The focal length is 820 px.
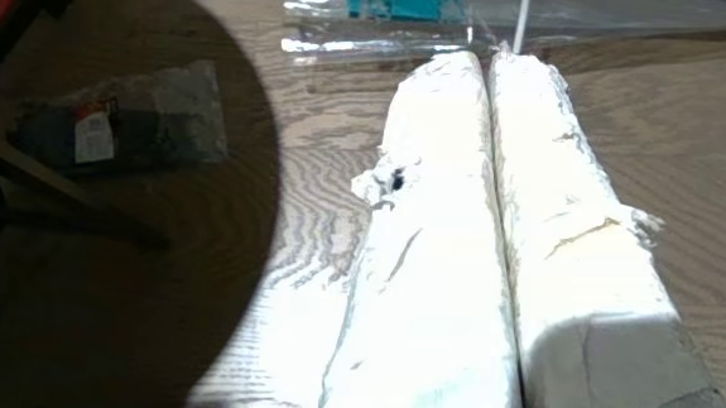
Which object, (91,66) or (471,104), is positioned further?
(91,66)

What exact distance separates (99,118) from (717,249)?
0.597 metres

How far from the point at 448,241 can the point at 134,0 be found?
32.31 inches

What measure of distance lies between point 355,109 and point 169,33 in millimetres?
207

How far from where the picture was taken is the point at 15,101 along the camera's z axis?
82.1cm

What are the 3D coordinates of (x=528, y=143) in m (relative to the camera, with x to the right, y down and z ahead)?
(0.020, -0.007, 0.094)

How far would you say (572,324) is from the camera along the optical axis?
0.244ft

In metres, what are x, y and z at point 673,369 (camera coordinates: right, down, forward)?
(0.028, 0.015, 0.072)

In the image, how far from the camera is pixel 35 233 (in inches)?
31.11

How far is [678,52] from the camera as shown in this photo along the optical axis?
0.766 meters

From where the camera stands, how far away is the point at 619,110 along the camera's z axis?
2.501 feet

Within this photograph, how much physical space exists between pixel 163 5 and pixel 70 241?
25.2 centimetres

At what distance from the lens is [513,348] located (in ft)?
0.245

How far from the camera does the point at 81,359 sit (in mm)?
763

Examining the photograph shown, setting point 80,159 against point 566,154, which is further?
point 80,159

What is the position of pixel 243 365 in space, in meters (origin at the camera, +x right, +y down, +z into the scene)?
(-0.106, 0.142, 0.749)

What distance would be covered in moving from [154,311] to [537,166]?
71.3 centimetres

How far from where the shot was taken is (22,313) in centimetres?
77.6

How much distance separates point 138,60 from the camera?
81.9 cm
